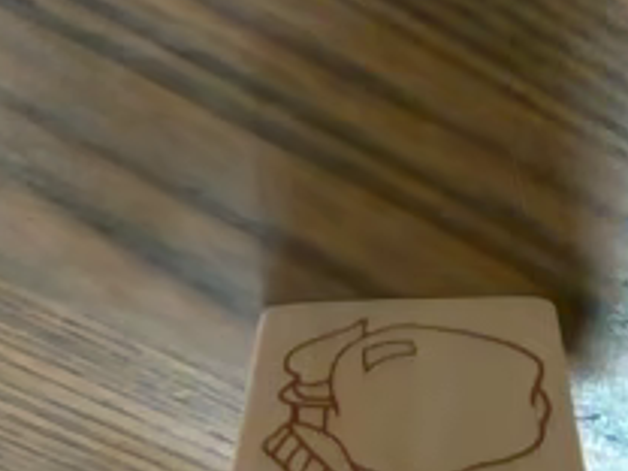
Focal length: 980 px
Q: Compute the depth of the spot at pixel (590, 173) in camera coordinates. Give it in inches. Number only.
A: 3.6
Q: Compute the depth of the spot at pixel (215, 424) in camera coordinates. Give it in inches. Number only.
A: 4.5
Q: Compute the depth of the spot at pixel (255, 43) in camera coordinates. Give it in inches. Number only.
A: 3.4
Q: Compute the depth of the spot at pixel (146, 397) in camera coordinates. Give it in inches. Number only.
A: 4.4
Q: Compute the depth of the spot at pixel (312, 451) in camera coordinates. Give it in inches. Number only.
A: 3.3
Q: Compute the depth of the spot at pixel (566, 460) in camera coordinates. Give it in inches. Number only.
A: 3.2
